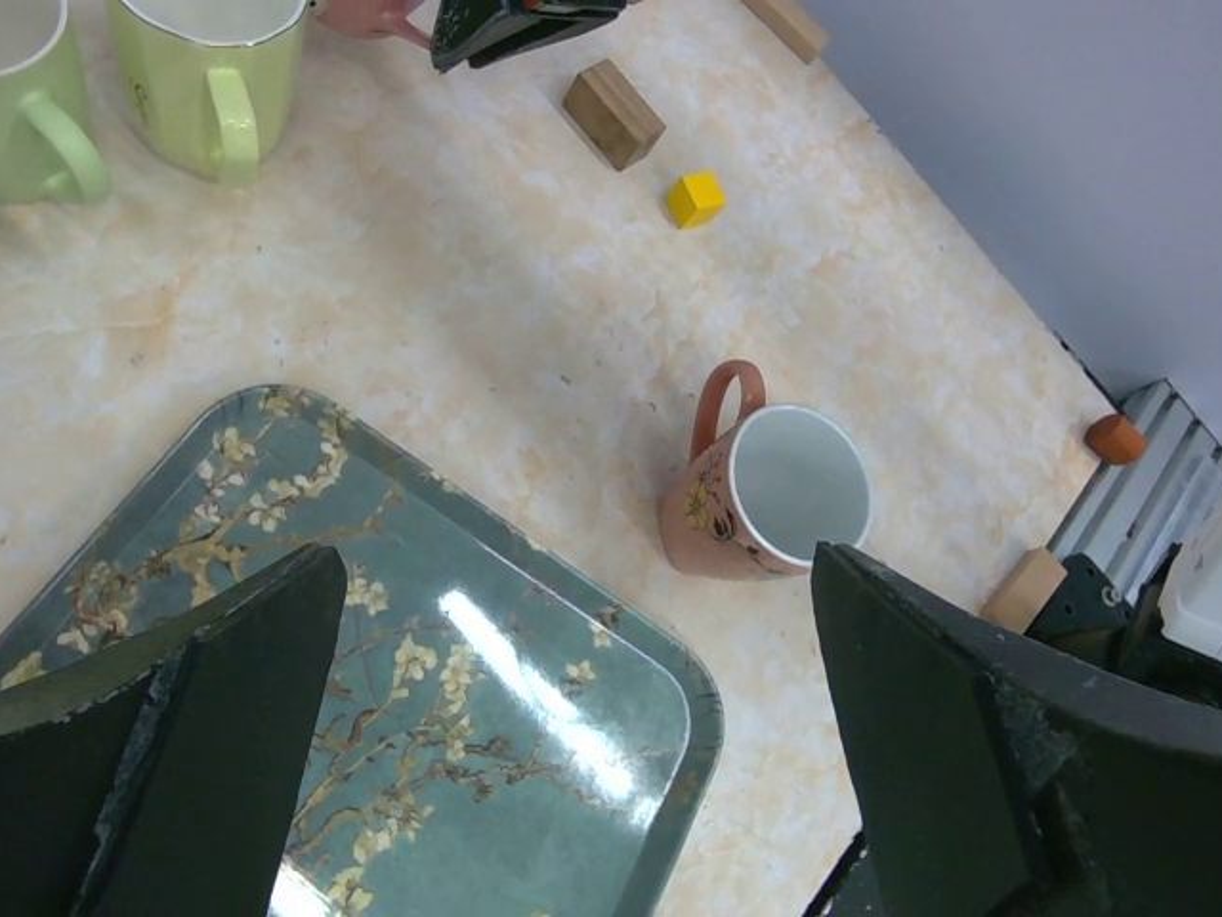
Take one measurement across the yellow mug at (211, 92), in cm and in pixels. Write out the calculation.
Physical span ≈ 7.6 cm
Edges: (126, 92), (294, 92)
Apparent span = 294 - 126 = 168 px
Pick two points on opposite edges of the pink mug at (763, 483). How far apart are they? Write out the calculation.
Physical span ≈ 9.2 cm
Edges: (691, 458), (869, 520)
Apparent span = √((869 - 691)² + (520 - 458)²) = 188 px
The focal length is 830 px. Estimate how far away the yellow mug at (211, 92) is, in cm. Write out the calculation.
Depth = focal length × physical span / apparent span = 830 × 7.6 / 168 = 37.5 cm
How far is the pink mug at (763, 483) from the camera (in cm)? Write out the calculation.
Depth = focal length × physical span / apparent span = 830 × 9.2 / 188 = 40.6 cm
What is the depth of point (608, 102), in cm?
52.0
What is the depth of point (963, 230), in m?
0.659
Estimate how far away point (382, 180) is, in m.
0.479
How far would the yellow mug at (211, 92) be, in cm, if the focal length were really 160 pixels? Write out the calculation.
Depth = focal length × physical span / apparent span = 160 × 7.6 / 168 = 7.2 cm
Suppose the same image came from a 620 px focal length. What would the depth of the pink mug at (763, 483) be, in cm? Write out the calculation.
Depth = focal length × physical span / apparent span = 620 × 9.2 / 188 = 30.3 cm
